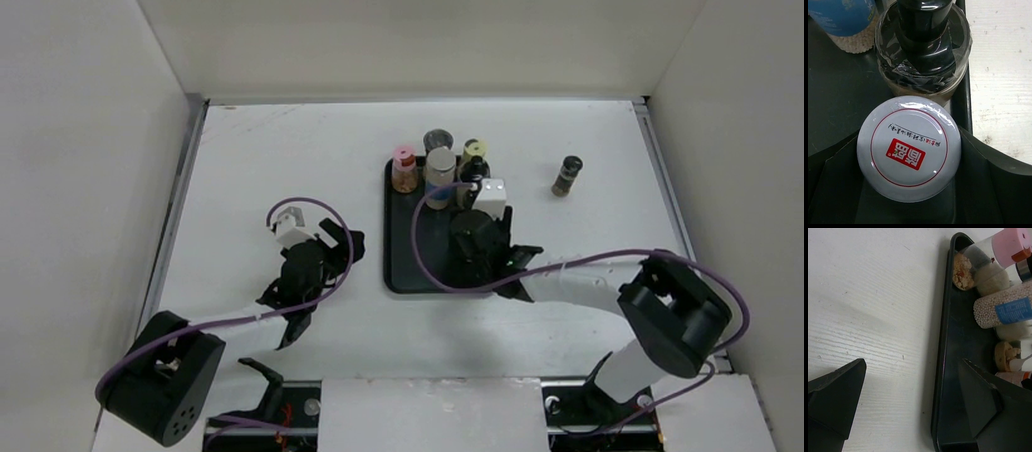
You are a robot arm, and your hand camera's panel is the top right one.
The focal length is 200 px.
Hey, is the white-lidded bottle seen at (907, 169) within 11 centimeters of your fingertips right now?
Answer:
Yep.
